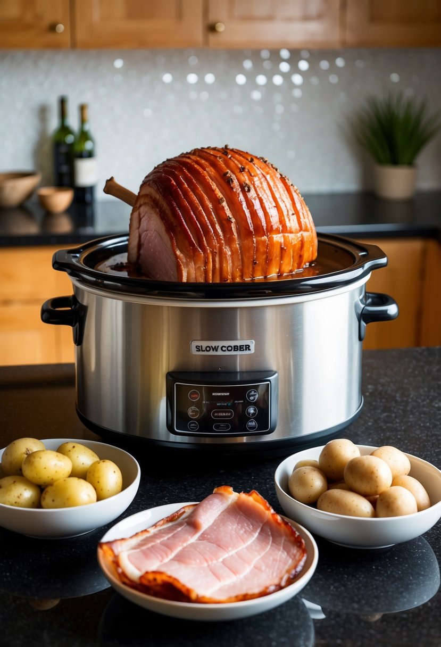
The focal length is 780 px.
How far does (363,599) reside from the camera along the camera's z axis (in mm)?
750

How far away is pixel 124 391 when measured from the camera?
997 millimetres

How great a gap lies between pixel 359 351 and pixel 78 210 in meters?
1.91

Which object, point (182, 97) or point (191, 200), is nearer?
point (191, 200)

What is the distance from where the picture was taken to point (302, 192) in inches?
126

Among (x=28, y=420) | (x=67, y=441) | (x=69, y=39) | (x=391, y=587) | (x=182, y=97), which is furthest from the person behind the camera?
(x=182, y=97)

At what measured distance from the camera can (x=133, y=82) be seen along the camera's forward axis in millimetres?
2984

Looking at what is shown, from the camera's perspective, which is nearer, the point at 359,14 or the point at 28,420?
the point at 28,420

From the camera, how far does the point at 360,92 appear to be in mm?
3105

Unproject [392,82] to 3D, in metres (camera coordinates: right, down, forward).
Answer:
(0.69, -0.97, 3.12)

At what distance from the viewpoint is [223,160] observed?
1101 millimetres

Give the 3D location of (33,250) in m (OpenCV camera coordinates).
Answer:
(-0.58, -0.23, 2.42)

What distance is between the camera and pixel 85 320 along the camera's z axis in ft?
3.39

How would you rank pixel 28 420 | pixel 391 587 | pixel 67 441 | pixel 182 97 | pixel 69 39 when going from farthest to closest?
pixel 182 97 → pixel 69 39 → pixel 28 420 → pixel 67 441 → pixel 391 587

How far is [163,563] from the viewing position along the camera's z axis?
0.72 meters

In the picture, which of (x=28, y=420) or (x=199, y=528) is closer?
(x=199, y=528)

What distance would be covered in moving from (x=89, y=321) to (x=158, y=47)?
71.3 inches

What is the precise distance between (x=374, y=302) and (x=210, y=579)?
560 millimetres

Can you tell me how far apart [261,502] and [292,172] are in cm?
252

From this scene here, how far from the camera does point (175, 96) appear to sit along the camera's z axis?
302cm

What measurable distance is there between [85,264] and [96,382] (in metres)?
0.20

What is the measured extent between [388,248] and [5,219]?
4.23 ft

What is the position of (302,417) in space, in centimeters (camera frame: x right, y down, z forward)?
(11, 12, 100)
